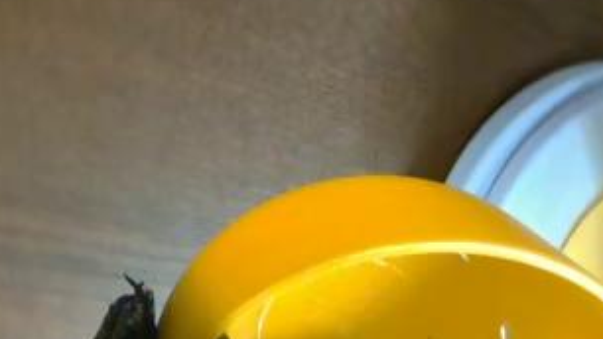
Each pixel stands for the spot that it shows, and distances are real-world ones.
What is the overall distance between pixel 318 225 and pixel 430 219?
15 mm

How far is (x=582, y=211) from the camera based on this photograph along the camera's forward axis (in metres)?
0.268

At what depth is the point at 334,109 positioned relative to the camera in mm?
256

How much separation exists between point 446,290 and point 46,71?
0.499 feet

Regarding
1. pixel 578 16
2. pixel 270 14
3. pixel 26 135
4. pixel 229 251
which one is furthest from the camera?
pixel 578 16

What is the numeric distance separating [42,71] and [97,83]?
1.9 cm

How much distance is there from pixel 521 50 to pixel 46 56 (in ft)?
0.641

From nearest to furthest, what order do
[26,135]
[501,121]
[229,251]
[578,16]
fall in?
1. [229,251]
2. [26,135]
3. [501,121]
4. [578,16]

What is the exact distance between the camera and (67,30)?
203 mm

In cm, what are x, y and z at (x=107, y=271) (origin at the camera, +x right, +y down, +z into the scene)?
(-7.3, 3.8, 23.5)

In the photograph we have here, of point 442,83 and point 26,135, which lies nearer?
point 26,135

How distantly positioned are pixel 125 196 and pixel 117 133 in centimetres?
2.4

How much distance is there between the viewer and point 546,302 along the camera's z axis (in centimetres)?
10.6

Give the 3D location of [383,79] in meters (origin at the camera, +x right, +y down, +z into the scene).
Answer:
(0.031, -0.036, 0.262)

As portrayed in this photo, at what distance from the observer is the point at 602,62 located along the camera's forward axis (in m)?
0.307

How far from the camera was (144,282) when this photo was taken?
24.3cm

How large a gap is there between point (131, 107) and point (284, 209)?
0.460 feet

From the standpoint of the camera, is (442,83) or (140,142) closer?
(140,142)

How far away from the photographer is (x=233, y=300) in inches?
3.19

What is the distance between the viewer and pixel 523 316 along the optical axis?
110 millimetres

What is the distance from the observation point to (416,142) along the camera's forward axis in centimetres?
27.8

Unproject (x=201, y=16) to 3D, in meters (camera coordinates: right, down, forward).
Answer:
(-0.035, -0.054, 0.222)

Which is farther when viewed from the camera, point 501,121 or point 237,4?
point 501,121
